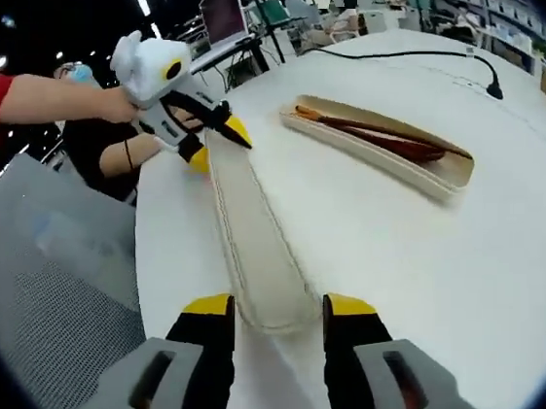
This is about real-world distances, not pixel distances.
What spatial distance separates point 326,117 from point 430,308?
8.44 inches

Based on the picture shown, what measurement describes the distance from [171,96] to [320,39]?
235.6cm

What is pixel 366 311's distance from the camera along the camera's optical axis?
0.261 ft

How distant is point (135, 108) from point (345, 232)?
24.2 cm

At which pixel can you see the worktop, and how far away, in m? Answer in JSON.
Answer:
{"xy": [439, 289], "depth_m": 0.093}

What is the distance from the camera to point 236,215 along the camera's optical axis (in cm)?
17.5

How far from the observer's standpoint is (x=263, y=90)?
389mm

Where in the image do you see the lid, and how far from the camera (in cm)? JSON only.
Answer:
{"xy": [254, 240], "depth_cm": 15.4}

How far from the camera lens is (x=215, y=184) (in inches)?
8.32

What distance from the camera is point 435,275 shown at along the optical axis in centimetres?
10.0

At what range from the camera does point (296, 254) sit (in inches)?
5.97

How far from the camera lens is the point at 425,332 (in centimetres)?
8.2

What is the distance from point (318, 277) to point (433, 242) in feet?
0.29

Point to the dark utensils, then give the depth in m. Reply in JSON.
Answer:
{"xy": [381, 135], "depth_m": 0.184}

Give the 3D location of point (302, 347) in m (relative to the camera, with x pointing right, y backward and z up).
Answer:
(0.019, -0.108, -0.092)

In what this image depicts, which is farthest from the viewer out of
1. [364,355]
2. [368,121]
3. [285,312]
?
[368,121]

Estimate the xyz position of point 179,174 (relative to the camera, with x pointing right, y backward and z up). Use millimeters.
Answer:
(-148, -302, 48)

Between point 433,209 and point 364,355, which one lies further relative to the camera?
point 433,209

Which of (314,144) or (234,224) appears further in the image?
(314,144)

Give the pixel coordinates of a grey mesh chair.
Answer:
(50, 289)

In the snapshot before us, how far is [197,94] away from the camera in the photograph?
0.705 ft
